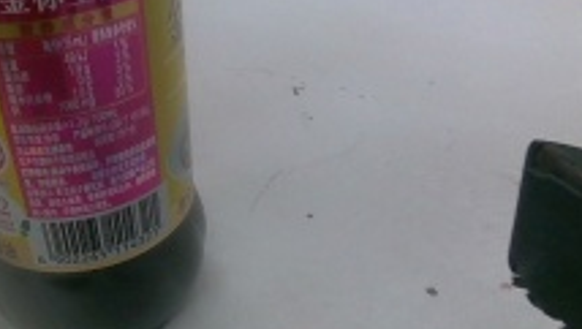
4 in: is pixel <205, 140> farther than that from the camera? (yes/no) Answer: Yes
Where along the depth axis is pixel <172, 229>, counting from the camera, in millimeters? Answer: 148 mm
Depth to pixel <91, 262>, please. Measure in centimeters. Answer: 13.5 cm
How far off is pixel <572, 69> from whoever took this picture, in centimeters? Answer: 30.4 cm
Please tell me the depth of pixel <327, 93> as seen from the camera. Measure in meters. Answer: 0.279 m
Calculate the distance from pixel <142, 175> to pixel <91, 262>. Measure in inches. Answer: 1.0 in
